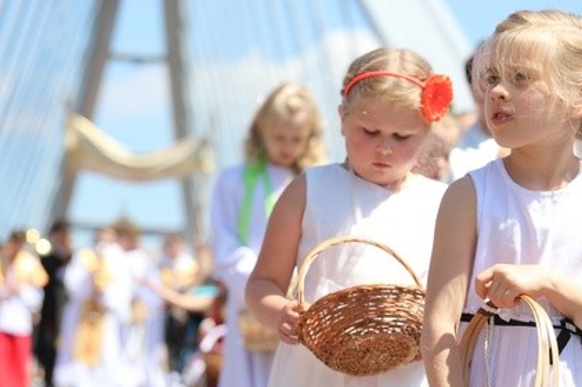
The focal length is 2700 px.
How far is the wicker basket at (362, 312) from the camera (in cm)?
602.2
